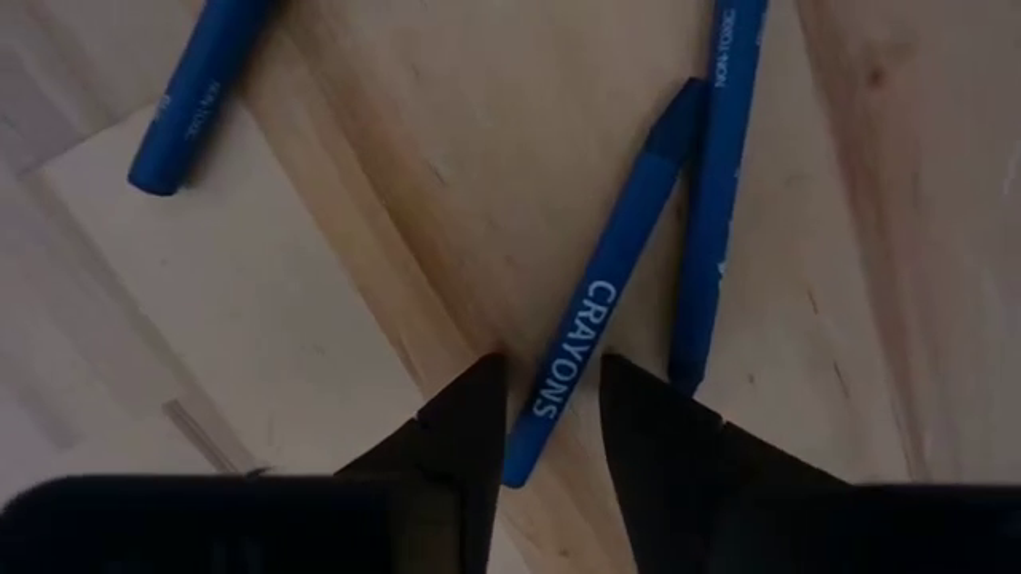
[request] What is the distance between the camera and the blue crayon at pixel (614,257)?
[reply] About 9.4 centimetres from the camera.
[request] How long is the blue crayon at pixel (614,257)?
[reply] That's around 8.7 centimetres.
